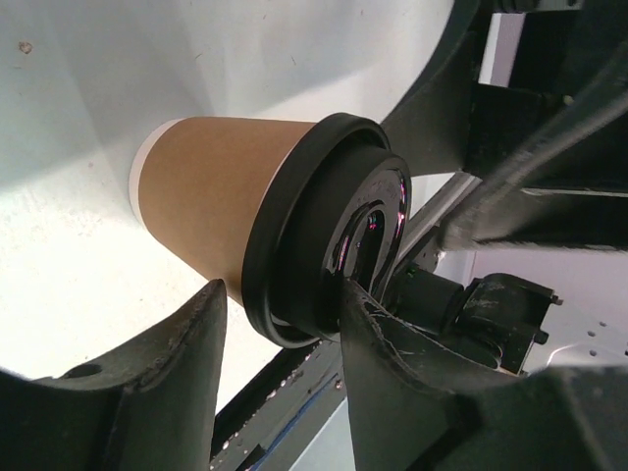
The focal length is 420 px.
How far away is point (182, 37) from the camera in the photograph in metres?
0.179

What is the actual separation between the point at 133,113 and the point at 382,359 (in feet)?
0.484

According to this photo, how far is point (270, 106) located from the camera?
0.237 meters

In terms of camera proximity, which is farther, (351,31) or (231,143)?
(351,31)

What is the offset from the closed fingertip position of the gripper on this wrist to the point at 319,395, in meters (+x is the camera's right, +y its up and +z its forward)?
(0.017, -0.138, 0.262)

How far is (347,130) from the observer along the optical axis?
0.130 m

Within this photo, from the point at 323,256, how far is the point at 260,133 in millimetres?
52

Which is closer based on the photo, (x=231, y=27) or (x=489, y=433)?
(x=489, y=433)

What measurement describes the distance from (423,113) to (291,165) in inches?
4.89

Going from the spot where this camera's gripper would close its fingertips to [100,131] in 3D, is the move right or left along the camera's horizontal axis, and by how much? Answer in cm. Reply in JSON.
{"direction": "left", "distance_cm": 7.3}

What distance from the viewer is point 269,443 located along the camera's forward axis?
0.362 m

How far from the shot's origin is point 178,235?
0.152m

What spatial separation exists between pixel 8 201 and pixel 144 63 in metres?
0.076

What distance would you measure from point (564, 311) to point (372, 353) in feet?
1.288

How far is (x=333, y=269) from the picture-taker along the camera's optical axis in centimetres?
12.8

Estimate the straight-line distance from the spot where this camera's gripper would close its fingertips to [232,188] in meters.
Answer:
0.039

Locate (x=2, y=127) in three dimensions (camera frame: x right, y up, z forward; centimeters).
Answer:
(-10.5, 3.7, 13.4)

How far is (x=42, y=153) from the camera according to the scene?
14.7 cm

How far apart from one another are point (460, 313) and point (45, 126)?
0.392 m

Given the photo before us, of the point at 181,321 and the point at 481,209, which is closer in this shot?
the point at 181,321

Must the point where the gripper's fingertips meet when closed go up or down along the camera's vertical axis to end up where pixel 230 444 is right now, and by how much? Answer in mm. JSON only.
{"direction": "down", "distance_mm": 140}

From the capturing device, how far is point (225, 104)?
210 millimetres

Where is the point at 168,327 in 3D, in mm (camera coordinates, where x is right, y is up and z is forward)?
(-34, -21, 96)

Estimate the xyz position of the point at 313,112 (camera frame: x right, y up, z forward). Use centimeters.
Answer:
(-0.1, 7.9, 27.1)

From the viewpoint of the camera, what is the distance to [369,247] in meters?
0.156

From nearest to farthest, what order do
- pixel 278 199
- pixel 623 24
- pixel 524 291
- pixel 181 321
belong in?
pixel 181 321 → pixel 278 199 → pixel 623 24 → pixel 524 291

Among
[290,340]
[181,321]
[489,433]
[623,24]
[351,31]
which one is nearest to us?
[489,433]
